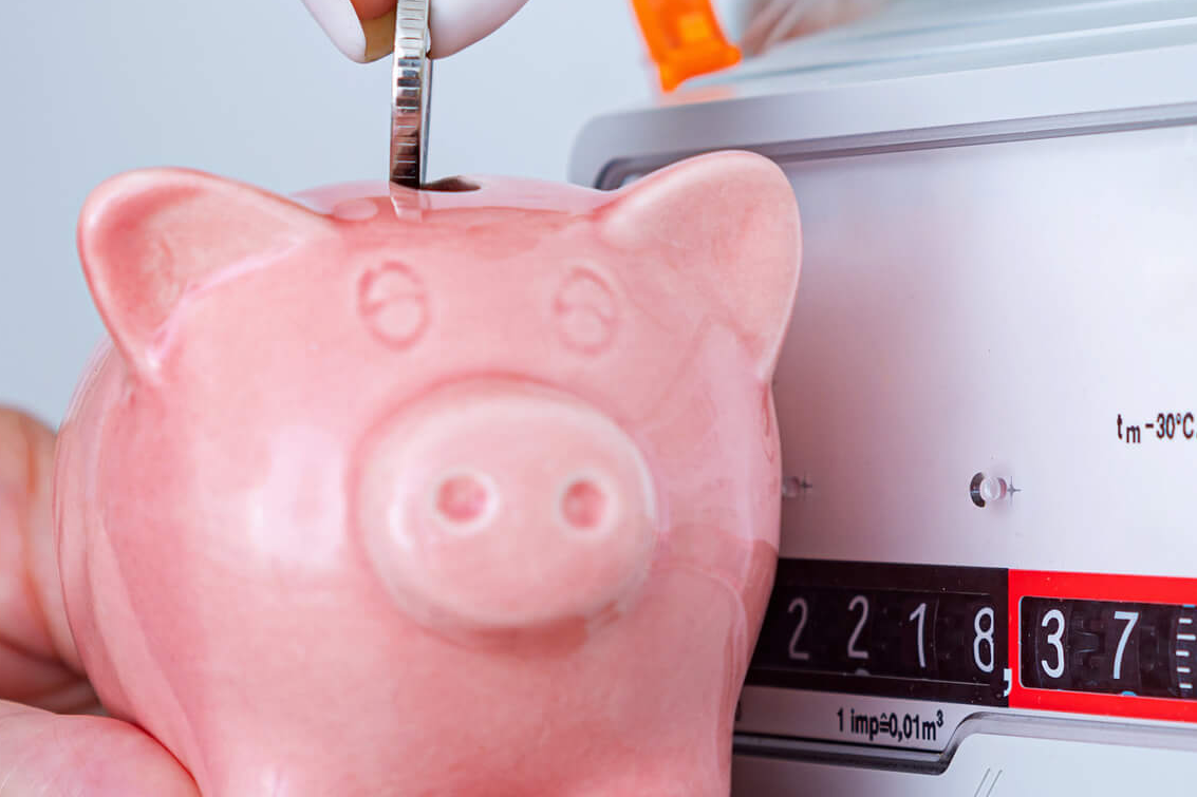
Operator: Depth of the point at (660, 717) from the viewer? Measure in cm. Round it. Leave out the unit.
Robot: 23
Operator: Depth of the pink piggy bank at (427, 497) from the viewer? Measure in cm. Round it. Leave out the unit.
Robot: 21
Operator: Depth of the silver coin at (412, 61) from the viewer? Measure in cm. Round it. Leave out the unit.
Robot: 25
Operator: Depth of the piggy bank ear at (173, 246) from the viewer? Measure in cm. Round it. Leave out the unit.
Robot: 23
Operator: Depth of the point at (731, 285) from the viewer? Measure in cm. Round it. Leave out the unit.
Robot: 24
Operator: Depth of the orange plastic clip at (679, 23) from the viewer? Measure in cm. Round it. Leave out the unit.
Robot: 29
